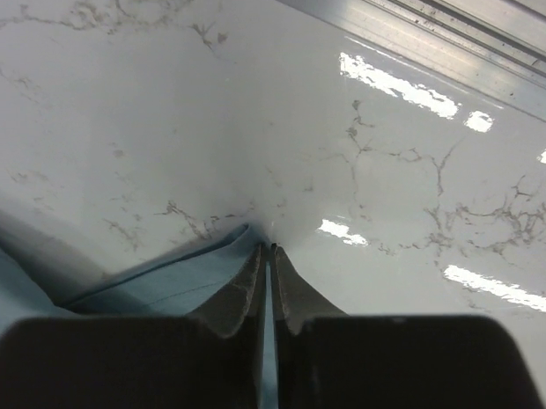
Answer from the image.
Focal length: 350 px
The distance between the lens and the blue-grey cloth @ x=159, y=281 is 16.2 centimetres.
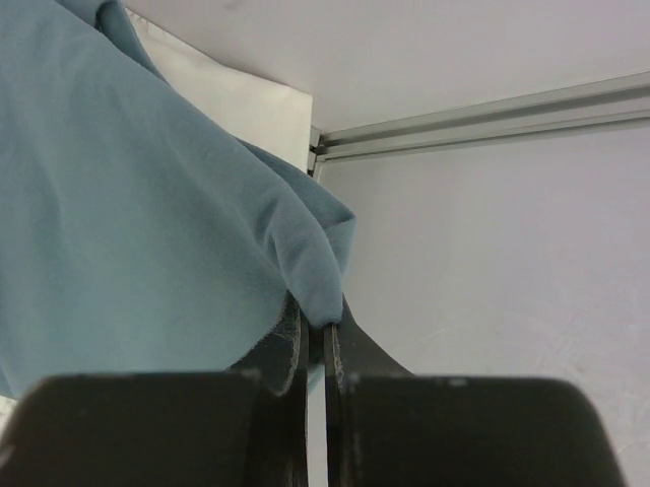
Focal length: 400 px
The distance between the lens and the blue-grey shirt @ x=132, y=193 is 17.4 centimetres.
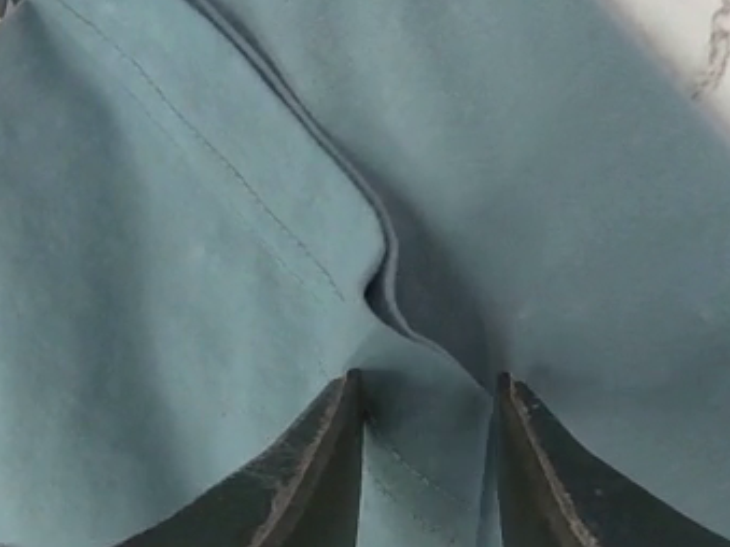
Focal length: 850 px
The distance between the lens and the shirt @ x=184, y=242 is 17.9 centimetres.
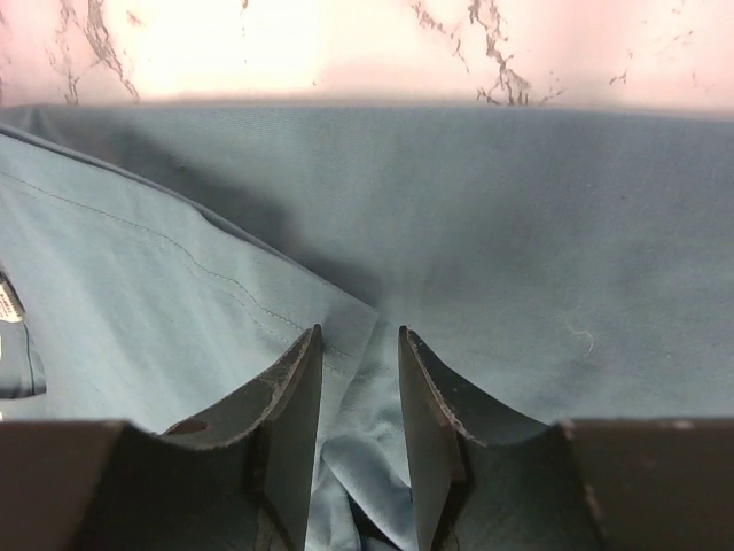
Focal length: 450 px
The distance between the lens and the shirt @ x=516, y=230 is 13.5 centimetres.
